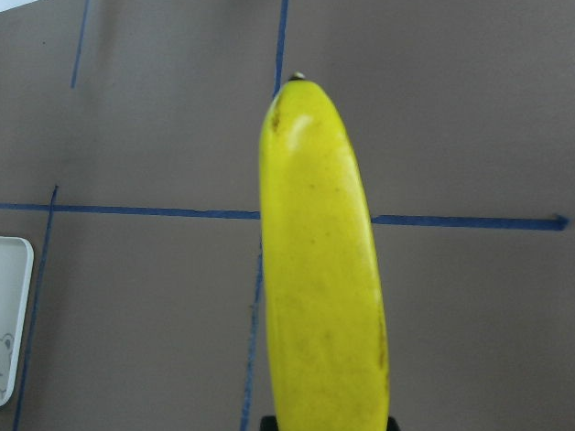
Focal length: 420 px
<question>Say how far the surface at x=269, y=157 is from the surface at x=320, y=301.</question>
<answer>Straight line: 0.041m.</answer>
<question>At what distance from the camera does the surface at x=174, y=62 appear?</question>
<answer>Roughly 0.622m from the viewpoint.</answer>
<question>How much distance lies between the surface at x=174, y=62 and the surface at x=94, y=81, point to point?</question>
<answer>My estimate is 0.168m.</answer>
<question>Camera distance of the surface at x=320, y=301?</question>
<answer>About 0.106m from the camera.</answer>
